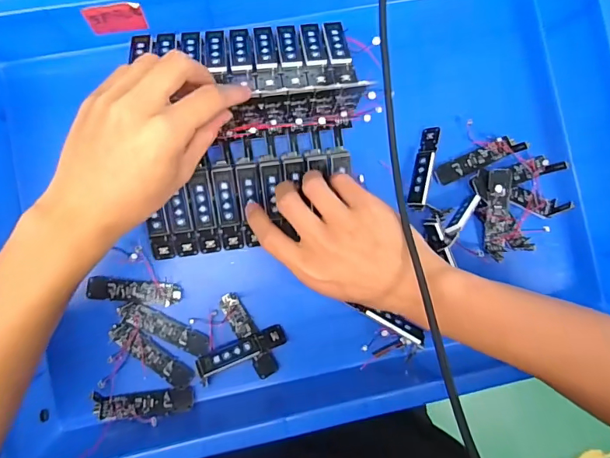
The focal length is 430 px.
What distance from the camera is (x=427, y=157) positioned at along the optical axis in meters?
0.394

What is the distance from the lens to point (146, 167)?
0.247 meters

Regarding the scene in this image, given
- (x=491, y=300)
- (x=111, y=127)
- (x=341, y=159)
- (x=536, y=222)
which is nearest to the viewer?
(x=111, y=127)

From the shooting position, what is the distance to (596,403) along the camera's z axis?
0.956 feet

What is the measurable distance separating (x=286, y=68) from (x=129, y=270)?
0.223 meters

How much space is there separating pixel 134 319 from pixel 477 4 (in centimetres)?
43.3

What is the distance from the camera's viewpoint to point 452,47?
408 mm

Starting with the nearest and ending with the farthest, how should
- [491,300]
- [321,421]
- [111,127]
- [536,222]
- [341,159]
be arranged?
1. [111,127]
2. [491,300]
3. [321,421]
4. [341,159]
5. [536,222]

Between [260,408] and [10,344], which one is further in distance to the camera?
[260,408]

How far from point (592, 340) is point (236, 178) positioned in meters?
0.280

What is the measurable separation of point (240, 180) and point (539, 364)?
257 mm

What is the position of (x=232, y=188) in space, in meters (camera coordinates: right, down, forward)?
(-0.062, -0.035, 0.370)

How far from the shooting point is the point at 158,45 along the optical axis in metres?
0.352

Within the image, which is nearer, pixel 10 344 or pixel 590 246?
pixel 10 344

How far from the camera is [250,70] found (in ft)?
1.126

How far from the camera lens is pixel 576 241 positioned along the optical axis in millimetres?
428

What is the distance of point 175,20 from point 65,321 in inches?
11.21

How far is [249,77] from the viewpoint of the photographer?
1.116 ft

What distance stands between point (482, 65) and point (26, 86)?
441 millimetres

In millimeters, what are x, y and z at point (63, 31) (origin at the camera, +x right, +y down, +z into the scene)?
(-240, -196, 412)

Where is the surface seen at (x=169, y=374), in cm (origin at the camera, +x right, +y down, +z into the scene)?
(-11.9, 12.6, 38.7)

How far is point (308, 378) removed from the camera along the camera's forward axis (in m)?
0.400

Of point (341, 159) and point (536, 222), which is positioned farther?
point (536, 222)
